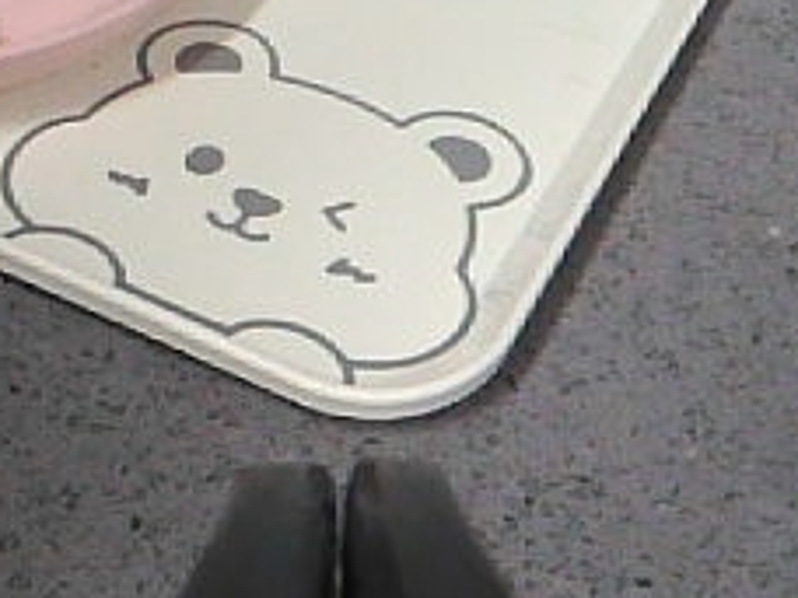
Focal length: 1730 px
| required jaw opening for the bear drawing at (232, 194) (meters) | 0.103 |
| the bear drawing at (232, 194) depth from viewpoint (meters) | 0.411 |
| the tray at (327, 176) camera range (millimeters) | 419 |
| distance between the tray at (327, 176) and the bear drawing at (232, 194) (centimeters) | 2.4 |
